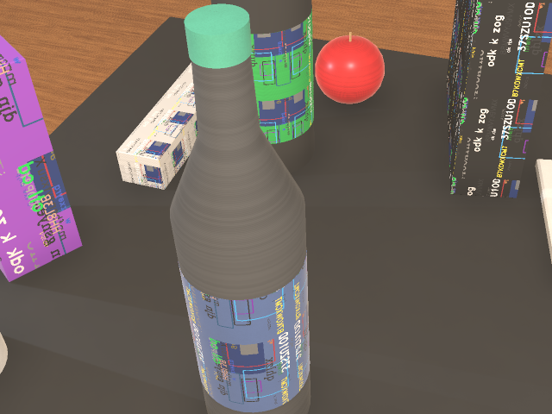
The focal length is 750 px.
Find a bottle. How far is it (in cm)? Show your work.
Location: (240, 235)
Edge pixels: (170, 212), (304, 207)
Span in pixels = sqrt((304 - 170)^2 + (212 - 207)^2) = 134 px
True span ≈ 7.4 cm
Distance from the camera = focal length * true span / span in pixels = 750 * 7.4 / 134 = 41.4 cm
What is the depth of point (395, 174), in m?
0.726
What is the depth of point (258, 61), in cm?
64.8
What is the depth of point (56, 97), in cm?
244.5
